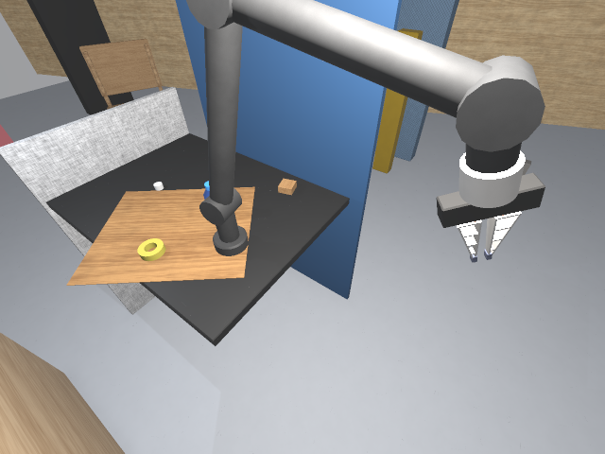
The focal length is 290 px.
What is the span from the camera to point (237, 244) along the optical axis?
0.751 metres

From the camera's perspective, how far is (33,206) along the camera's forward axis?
2.074m

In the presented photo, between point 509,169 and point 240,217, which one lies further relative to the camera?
point 240,217

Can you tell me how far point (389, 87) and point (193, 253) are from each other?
637 millimetres

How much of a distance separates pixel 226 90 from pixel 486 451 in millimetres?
1412

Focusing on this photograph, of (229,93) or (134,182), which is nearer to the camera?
(229,93)

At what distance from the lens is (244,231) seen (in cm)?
78.5

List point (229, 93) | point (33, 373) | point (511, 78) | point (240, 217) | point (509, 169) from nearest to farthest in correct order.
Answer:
point (511, 78), point (509, 169), point (229, 93), point (240, 217), point (33, 373)

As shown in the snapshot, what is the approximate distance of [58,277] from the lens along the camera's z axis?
1626mm

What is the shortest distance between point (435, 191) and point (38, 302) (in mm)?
2506

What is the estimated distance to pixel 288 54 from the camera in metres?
0.889

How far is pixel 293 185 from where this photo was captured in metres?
0.951

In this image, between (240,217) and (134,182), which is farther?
(134,182)

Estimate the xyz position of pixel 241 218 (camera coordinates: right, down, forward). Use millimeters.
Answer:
(-182, -27, 875)

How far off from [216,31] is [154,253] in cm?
55.4

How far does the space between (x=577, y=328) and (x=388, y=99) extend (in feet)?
5.308

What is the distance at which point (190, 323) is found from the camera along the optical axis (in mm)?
646

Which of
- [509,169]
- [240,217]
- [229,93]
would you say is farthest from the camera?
[240,217]

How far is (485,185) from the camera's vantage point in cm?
33.6

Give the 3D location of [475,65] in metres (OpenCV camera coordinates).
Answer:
(0.166, -0.155, 0.281)

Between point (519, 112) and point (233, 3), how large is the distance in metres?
0.344

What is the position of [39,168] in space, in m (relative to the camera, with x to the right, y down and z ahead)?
(-0.824, -0.182, 0.915)

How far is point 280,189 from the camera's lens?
0.954 m
